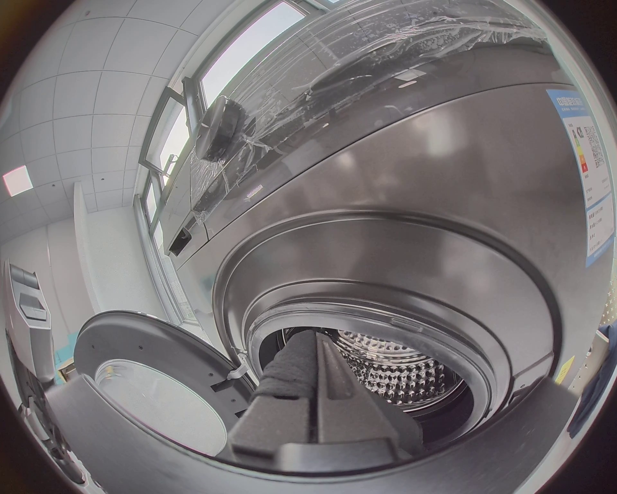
> distance camera pixel column 277, row 159
10.3 cm
> What's the depth of pixel column 272, row 283 in this frame?
15.4 cm
> how far away is the drum seen at column 393, row 372 from the camera in this shot
38.1 cm
> Say whether pixel column 237, row 292 is located less than 12 cm from the camera that shot this. Return a boolean.
false
